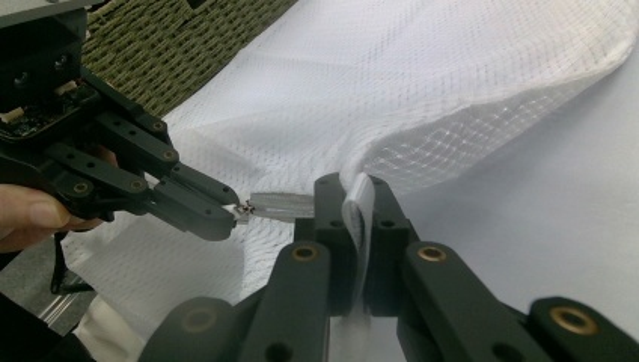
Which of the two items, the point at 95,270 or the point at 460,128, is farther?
the point at 95,270

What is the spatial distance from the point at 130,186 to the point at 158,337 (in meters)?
0.125

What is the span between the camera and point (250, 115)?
326 mm

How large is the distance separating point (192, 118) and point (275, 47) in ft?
0.452

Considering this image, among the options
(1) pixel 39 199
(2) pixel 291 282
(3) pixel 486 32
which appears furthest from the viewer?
(3) pixel 486 32

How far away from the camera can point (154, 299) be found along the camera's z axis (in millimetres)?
230

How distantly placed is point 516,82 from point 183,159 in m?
0.295

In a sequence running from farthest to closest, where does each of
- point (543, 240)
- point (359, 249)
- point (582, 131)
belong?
point (582, 131)
point (543, 240)
point (359, 249)

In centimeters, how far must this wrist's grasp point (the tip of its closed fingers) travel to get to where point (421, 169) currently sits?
6.8

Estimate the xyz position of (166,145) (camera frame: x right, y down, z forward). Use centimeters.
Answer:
(-8.5, -2.0, 18.2)

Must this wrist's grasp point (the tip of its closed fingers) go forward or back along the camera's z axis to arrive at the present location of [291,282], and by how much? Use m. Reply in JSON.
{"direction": "back", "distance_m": 0.049}

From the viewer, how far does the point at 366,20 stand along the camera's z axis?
0.381 m

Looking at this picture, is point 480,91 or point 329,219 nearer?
point 329,219

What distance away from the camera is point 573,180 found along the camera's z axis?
187mm

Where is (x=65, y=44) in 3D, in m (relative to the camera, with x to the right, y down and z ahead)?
(-0.114, -0.062, 0.146)

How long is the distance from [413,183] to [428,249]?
0.098 meters

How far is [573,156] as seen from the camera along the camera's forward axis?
0.640 feet

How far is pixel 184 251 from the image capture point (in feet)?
0.805

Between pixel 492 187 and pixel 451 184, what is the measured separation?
0.024 metres

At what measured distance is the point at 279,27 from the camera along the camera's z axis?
44.5 centimetres

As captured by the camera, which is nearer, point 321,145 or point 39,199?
point 39,199

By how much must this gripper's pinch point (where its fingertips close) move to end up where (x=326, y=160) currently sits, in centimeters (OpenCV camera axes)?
(-0.3, -2.4, 13.4)

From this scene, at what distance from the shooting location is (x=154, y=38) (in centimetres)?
35.7

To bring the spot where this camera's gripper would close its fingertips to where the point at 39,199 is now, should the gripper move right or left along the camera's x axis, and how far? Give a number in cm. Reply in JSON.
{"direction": "left", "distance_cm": 13.8}

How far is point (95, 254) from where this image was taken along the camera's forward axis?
273 mm

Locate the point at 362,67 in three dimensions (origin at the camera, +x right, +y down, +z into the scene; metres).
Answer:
(0.044, -0.113, 0.323)
